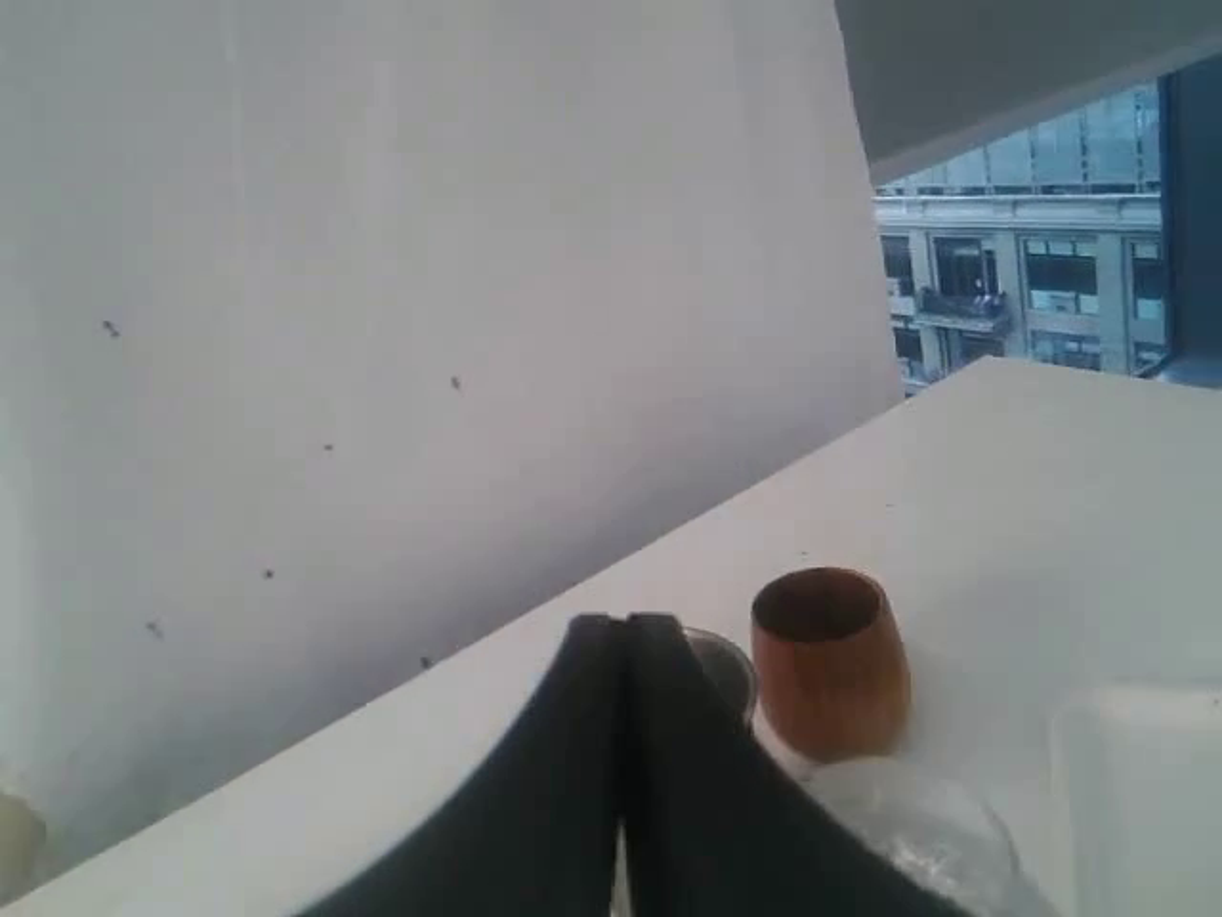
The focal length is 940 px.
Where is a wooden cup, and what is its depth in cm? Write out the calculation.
Position in the image: (799, 667)
Edge pixels: (817, 570), (845, 757)
Span in pixels = √((845 - 817)² + (757 - 570)²) = 189 px
True span ≈ 9.2 cm
Distance = focal length × true span / span in pixels = 940 × 9.2 / 189 = 45.8 cm
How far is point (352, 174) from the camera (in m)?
0.596
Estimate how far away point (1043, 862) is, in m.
0.406
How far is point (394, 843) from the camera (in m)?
0.510
